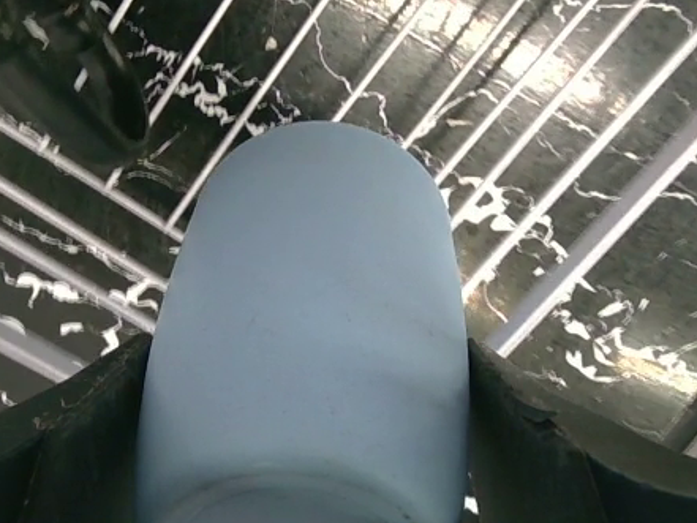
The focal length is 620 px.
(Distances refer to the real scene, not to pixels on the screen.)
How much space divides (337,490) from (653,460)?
0.043 metres

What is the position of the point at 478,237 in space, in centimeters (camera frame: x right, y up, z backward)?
(6.2, 1.1, -30.1)

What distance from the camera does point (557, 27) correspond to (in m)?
0.268

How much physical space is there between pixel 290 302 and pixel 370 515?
0.121 ft

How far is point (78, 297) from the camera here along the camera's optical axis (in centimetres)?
29.1

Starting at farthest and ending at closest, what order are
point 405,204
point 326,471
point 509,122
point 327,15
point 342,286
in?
point 509,122 > point 327,15 > point 405,204 > point 342,286 > point 326,471

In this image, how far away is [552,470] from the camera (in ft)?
0.299

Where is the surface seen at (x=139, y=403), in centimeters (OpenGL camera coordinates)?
(-4.0, -2.7, -11.7)

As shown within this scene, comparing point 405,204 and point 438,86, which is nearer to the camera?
point 405,204

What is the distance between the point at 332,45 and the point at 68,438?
0.700ft

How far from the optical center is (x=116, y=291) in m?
0.292

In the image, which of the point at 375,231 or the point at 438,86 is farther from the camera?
the point at 438,86

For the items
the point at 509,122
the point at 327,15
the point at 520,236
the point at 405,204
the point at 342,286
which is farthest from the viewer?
the point at 520,236

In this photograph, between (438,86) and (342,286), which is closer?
(342,286)

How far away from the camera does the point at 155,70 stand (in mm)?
257

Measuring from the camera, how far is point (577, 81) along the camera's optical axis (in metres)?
0.278

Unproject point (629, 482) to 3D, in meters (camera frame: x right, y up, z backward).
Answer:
(0.031, -0.025, -0.069)

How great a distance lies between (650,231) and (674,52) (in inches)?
3.30

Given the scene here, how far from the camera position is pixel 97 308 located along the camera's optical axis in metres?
0.294

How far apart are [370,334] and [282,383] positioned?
0.018 metres

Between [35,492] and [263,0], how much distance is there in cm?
22.3

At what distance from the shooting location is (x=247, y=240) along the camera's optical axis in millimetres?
122

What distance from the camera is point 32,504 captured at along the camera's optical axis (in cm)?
7.4
